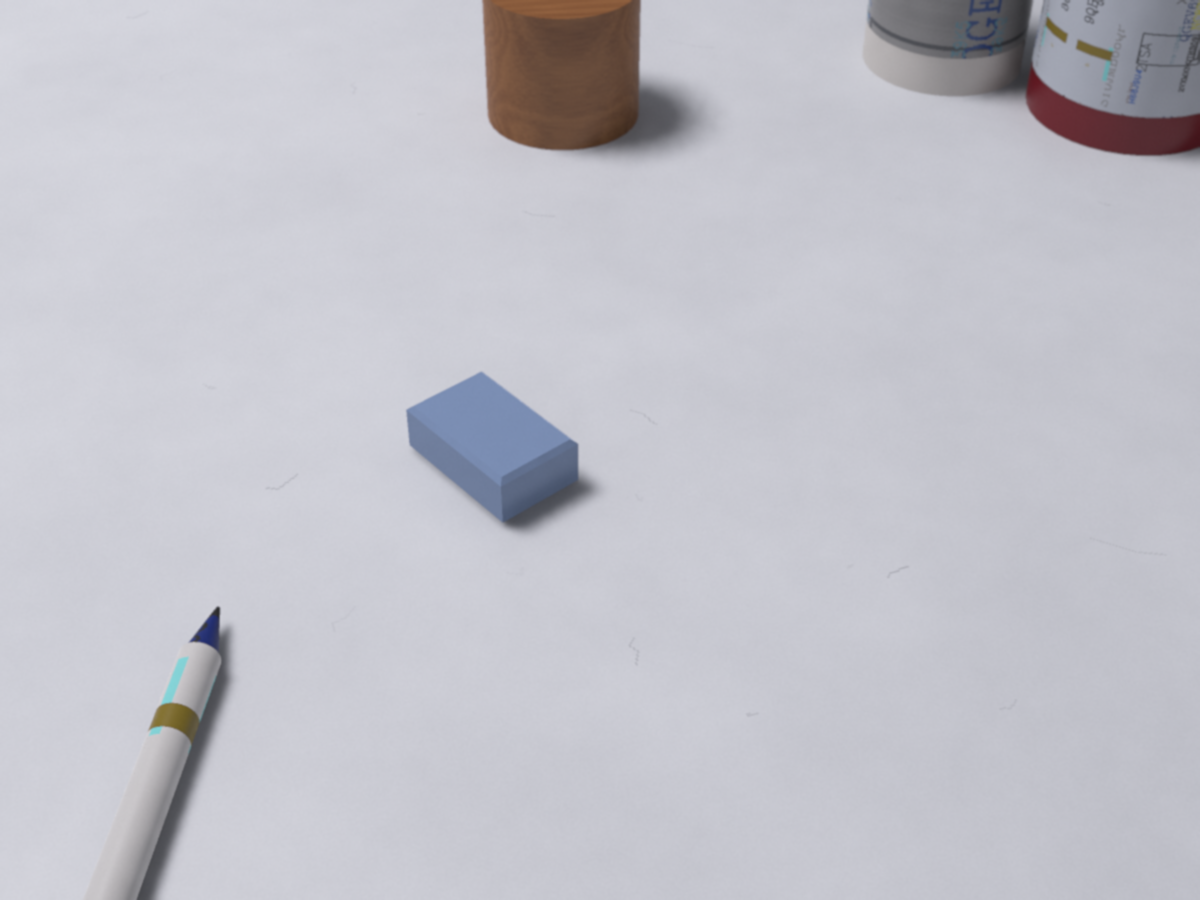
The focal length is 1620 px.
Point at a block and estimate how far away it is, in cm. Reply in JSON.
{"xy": [493, 445], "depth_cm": 41.9}
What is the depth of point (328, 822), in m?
0.347
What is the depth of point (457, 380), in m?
0.465
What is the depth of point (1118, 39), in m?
0.538
